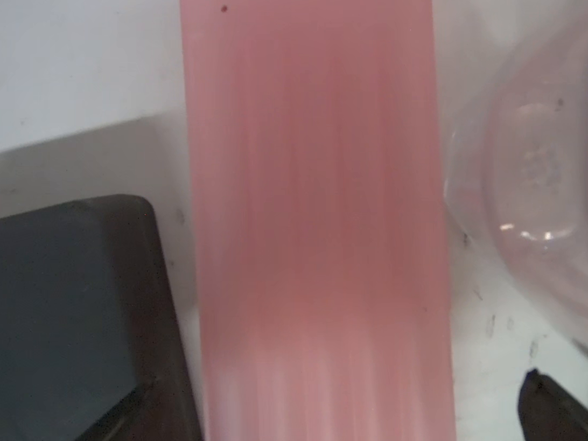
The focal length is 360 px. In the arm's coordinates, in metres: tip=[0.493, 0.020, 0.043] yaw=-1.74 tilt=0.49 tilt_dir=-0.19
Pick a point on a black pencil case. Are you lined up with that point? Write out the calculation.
Black pencil case: pixel (11, 315)
Going straight down, the gripper lands at: (345, 385)
Offset right in the picture ≈ -0.095 m
Offset up in the picture ≈ 0.016 m
Picture right, in the arm's axes = (cos(yaw), sin(yaw)) = (cos(-1.74), sin(-1.74)) = (-0.168, -0.986)
Picture up, in the arm's axes = (-sin(yaw), cos(yaw)) = (0.986, -0.168)
Move = offset right · picture right + offset up · picture up = -0.095 · (-0.168, -0.986) + 0.016 · (0.986, -0.168) = (0.032, 0.091) m
New position = tip + move = (0.493, 0.020) + (0.032, 0.091) = (0.525, 0.111) m
Distance to move = √(0.032² + 0.091²) = 0.096 m
Lined up (within 0.02 m)? 0.096 ≥ 0.02, so no
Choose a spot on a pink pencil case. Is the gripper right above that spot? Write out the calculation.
Pink pencil case: pixel (313, 146)
Going straight down, the gripper lands at: (345, 385)
Offset right in the picture ≈ -0.010 m
Offset up in the picture ≈ 0.061 m
Picture right, in the arm's axes = (cos(yaw), sin(yaw)) = (cos(-1.74), sin(-1.74)) = (-0.168, -0.986)
Picture up, in the arm's axes = (-sin(yaw), cos(yaw)) = (0.986, -0.168)
Move = offset right · picture right + offset up · picture up = -0.010 · (-0.168, -0.986) + 0.061 · (0.986, -0.168) = (0.062, 0.000) m
New position = tip + move = (0.493, 0.020) + (0.062, 0.000) = (0.555, 0.020) m
Distance to move = √(0.062² + 0.000²) = 0.062 m
Lined up (within 0.02 m)? 0.062 ≥ 0.02, so no
